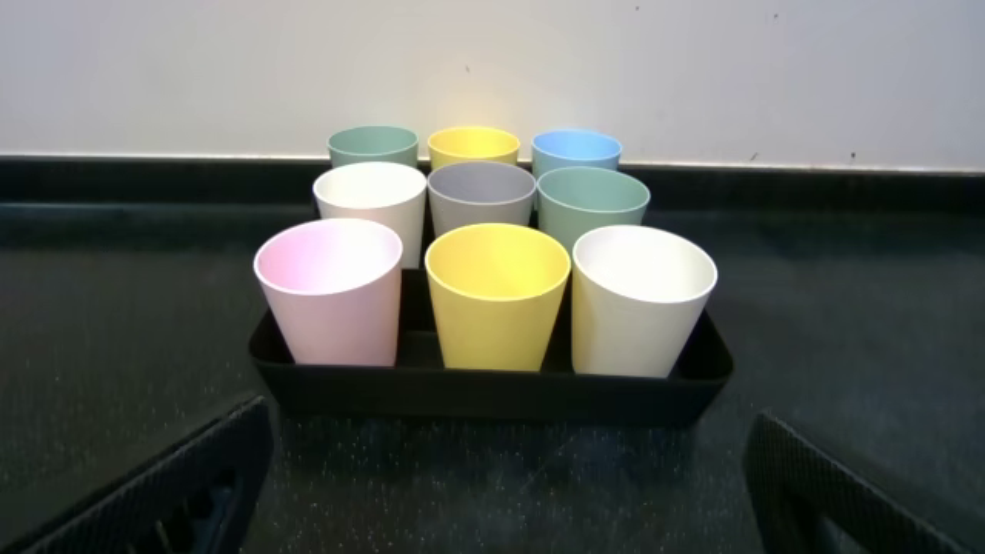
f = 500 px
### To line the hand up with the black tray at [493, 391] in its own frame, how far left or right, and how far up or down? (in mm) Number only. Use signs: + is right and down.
(-3, 97)

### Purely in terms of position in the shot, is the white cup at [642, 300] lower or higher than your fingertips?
higher

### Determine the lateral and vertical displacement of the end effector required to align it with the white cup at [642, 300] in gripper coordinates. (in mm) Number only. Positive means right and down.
(67, 40)

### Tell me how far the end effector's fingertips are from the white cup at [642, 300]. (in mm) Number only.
159

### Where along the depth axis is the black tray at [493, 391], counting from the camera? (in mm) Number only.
264

